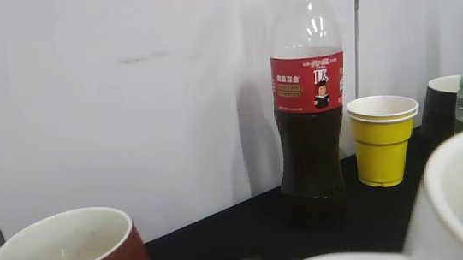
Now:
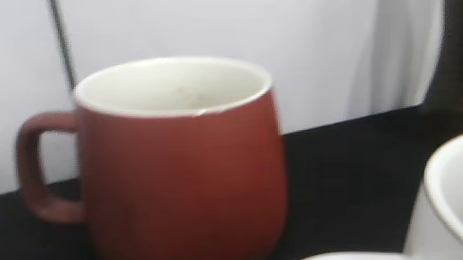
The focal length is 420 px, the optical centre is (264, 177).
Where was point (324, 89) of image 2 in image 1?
[209, 185]
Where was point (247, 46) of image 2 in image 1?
[137, 170]
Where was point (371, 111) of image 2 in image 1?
[253, 193]
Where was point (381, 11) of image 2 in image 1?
[243, 122]
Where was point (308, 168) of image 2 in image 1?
[195, 257]
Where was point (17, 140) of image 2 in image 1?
out of view
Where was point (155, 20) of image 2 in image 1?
[57, 170]
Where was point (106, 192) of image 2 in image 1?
out of view
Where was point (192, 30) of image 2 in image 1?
[89, 169]
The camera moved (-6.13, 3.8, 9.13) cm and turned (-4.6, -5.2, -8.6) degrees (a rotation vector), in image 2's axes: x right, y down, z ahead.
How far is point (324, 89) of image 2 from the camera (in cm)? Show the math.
In image 1: (209, 185)
Lens distortion: small
Without the rotation = (209, 185) rotated by (4.6, 5.2, 8.6) degrees = (249, 146)
Shift in x = 249 − 324 = -75 px
Pixels from centre = 249 − 264 = -15 px
Depth = (focal length × move right − pixels from centre × move ahead) / shift = (420 × (-6.13) − (-15) × 9.13) / (-75) = (-2574.6 − (-136.95)) / (-75) = -2437.65 / (-75) = 32.5 cm
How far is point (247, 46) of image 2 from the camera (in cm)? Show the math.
In image 1: (137, 170)
Lens distortion: small
Without the rotation = (137, 170) rotated by (4.6, 5.2, 8.6) degrees = (182, 121)
Shift in y = 121 − 46 = 75 px
Pixels from centre = 121 − 177 = -56 px
Depth = (focal length × move down − pixels from centre × move ahead) / shift = (420 × 3.8 − (-56) × 9.13) / 75 = (1596 − (-511.28)) / 75 = 2107.28 / 75 = 28.1 cm
